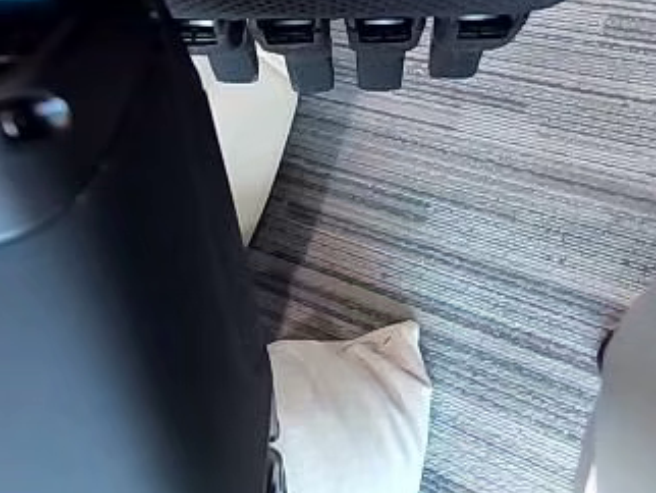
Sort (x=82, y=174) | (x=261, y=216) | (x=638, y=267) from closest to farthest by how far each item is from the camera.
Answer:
(x=82, y=174)
(x=638, y=267)
(x=261, y=216)

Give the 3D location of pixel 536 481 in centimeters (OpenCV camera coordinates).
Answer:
(18.1, 20.3, 56.6)

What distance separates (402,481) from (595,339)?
20.5 centimetres

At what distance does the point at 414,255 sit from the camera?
2.030ft

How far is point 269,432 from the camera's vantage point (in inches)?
3.36

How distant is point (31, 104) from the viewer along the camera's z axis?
4.1 cm

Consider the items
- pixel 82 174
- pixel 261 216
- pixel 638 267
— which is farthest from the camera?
pixel 261 216

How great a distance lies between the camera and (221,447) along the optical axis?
0.202ft

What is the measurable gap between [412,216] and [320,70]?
503mm

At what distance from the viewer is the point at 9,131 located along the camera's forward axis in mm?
40

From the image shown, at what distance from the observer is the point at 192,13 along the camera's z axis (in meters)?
0.07

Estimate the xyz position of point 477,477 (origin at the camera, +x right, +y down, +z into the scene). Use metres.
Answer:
(0.134, 0.207, 0.586)

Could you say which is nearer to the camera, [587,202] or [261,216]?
[587,202]

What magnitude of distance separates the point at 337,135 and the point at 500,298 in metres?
0.24

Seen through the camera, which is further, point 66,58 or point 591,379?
point 591,379

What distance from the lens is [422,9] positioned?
0.08 meters

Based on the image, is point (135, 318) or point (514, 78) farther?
point (514, 78)

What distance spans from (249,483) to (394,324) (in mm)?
552

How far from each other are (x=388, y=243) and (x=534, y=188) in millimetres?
152

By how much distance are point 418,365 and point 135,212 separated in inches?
22.56

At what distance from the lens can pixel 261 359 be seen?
0.266ft

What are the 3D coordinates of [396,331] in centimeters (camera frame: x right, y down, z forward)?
(6.5, 8.1, 60.6)

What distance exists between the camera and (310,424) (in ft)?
1.50
